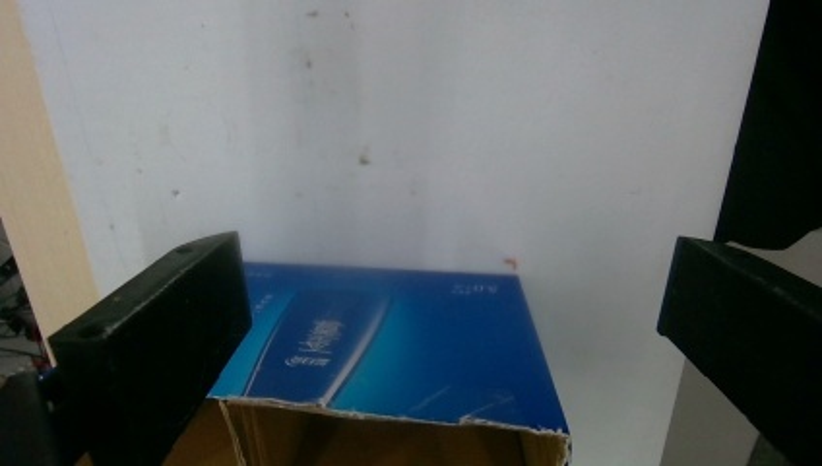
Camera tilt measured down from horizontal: 71°
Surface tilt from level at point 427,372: 89°
